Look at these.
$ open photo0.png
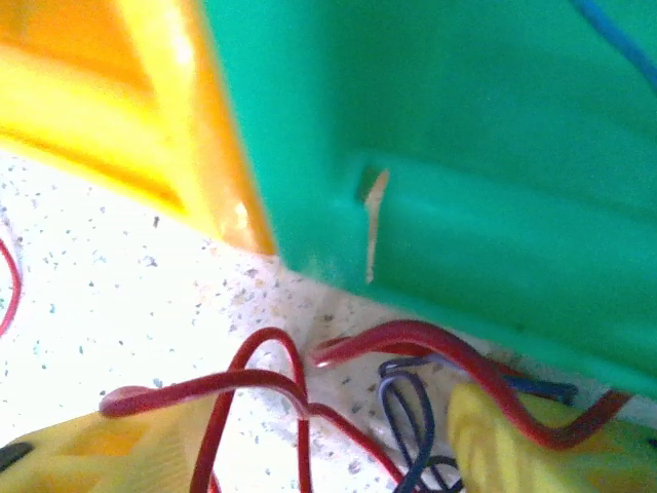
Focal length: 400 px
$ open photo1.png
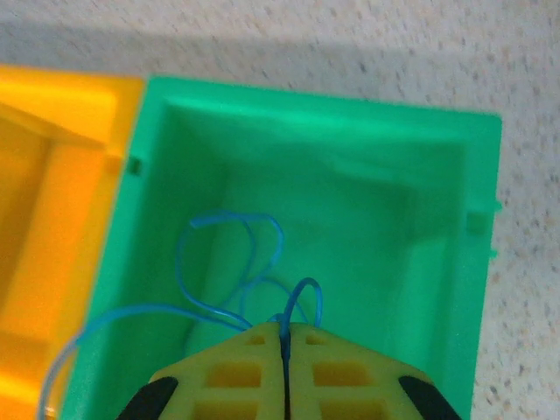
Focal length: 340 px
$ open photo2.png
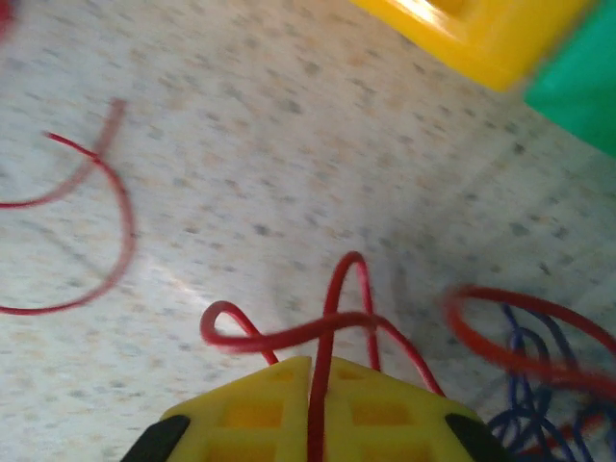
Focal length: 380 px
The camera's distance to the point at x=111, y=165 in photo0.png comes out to 7.3 cm.
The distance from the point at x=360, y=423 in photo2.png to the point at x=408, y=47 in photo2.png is 9.3 cm.
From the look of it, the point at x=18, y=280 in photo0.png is 13.4 cm from the camera.
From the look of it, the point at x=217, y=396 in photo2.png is 7.1 cm from the camera.
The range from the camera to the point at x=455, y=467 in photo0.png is 9.4 cm.
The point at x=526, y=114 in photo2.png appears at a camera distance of 9.6 cm.
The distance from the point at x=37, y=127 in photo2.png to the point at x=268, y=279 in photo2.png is 9.6 cm.
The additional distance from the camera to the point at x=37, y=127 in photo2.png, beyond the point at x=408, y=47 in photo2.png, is 2.6 cm.
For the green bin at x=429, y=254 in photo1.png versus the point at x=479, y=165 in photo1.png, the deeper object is the green bin at x=429, y=254 in photo1.png.
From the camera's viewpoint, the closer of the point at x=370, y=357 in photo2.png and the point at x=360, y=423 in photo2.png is the point at x=360, y=423 in photo2.png.
